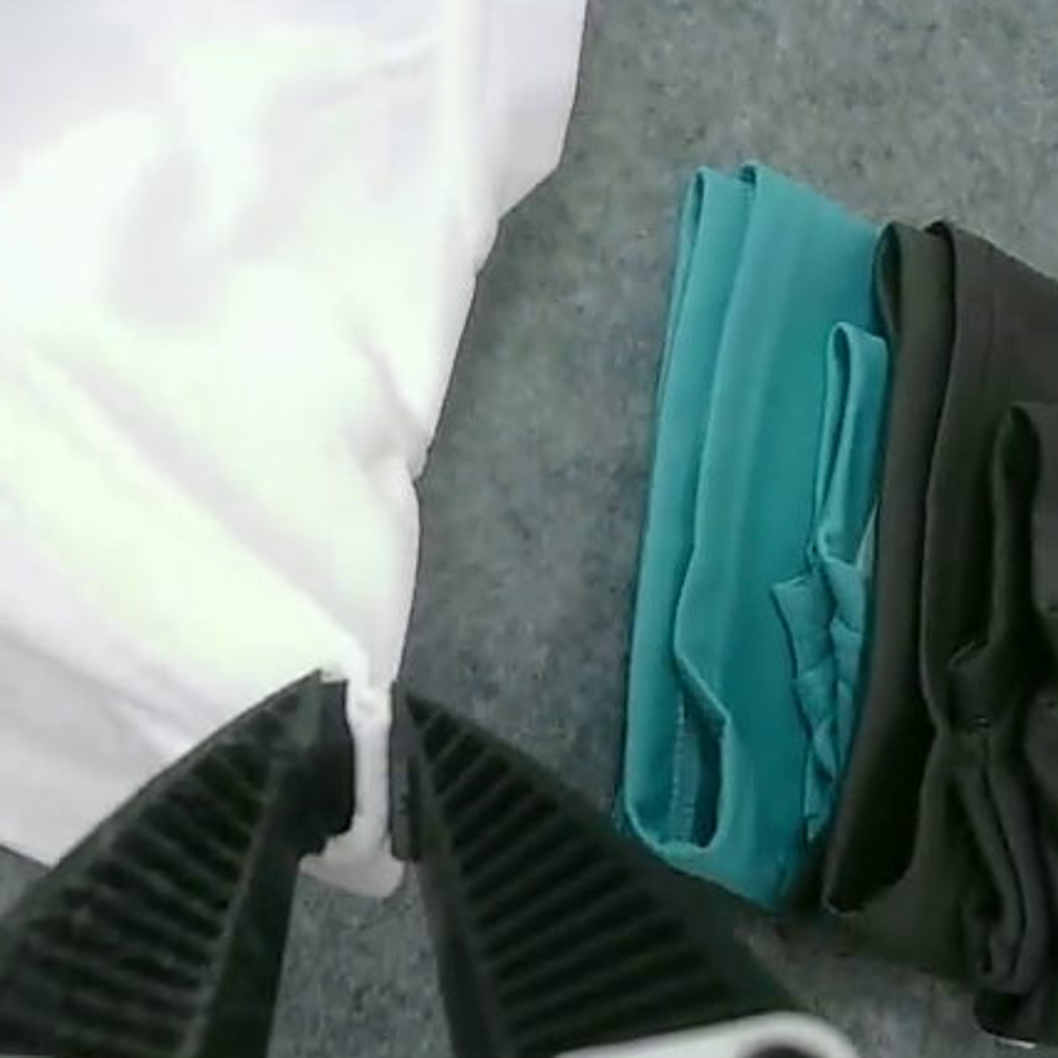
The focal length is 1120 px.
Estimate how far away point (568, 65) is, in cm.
22.3
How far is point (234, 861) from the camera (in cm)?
10.0
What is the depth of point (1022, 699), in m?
0.212
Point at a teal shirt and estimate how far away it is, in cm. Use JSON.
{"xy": [754, 506], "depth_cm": 22.4}
